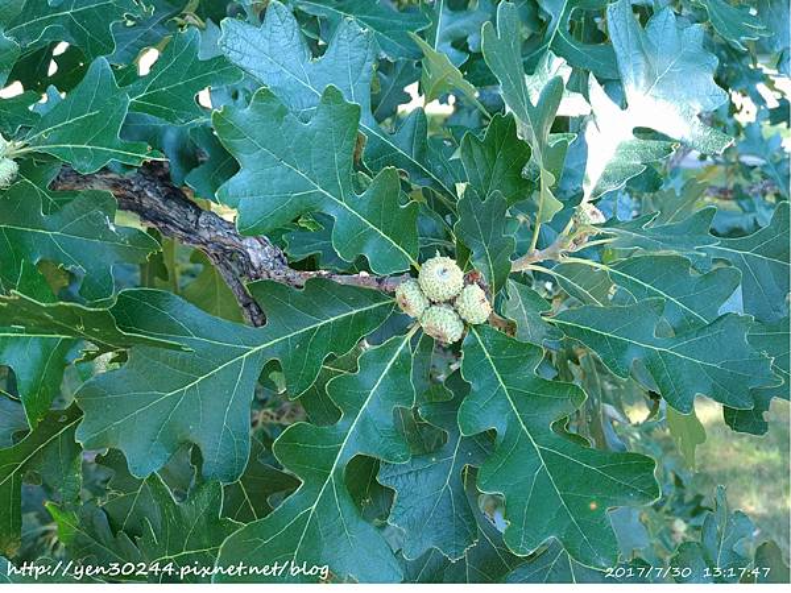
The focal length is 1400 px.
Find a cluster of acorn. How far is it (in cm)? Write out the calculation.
Pixel: (443, 299)
Endpoints: (405, 281), (484, 322)
Span in the image = √((484 - 405)² + (322 - 281)²) = 89 px
Physical span ≈ 4.1 cm
Distance from the camera = focal length × physical span / span in the image = 1400 × 4.1 / 89 = 64.5 cm
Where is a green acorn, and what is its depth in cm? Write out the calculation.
Pixel: (440, 278)
Endpoints: (435, 256), (446, 299)
Span in the image = √((446 - 435)² + (299 - 256)²) = 44 px
Physical span ≈ 2.0 cm
Distance from the camera = focal length × physical span / span in the image = 1400 × 2.0 / 44 = 63.6 cm
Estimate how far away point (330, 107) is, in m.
0.62
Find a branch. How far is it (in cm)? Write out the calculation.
Pixel: (206, 233)
Endpoints: (63, 168), (390, 291)
Span in the image = √((390 - 63)² + (291 - 168)²) = 349 px
Physical span ≈ 17.7 cm
Distance from the camera = focal length × physical span / span in the image = 1400 × 17.7 / 349 = 71.0 cm
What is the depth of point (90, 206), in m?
0.63
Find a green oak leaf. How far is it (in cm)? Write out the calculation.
Pixel: (214, 369)
Endpoints: (79, 435), (380, 293)
Span in the image = √((380 - 79)² + (435 - 293)²) = 333 px
Physical span ≈ 14.8 cm
Distance from the camera = focal length × physical span / span in the image = 1400 × 14.8 / 333 = 62.2 cm
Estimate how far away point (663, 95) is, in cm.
70.7
